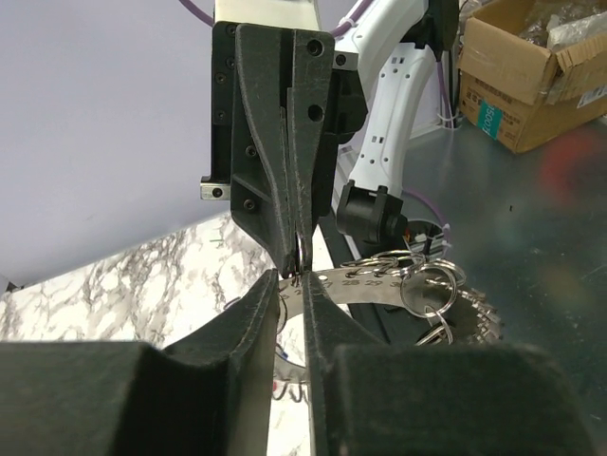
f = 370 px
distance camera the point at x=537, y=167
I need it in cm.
63.7cm.

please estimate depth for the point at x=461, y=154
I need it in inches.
27.9in.

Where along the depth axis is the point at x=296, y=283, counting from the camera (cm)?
15.5cm.

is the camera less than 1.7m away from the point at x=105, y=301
Yes.

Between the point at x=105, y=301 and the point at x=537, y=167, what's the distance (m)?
0.826m.

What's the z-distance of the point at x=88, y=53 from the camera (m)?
0.577m.

